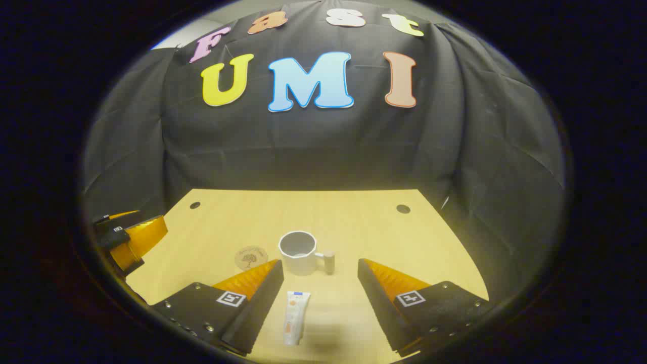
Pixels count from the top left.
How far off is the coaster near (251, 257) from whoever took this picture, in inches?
15 in
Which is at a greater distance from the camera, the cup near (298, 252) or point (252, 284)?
the cup near (298, 252)
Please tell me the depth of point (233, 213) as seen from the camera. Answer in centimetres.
54 cm
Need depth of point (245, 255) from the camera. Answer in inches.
15 in
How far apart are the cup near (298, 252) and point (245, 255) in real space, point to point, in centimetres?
16 cm
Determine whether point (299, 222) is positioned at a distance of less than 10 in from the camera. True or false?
false
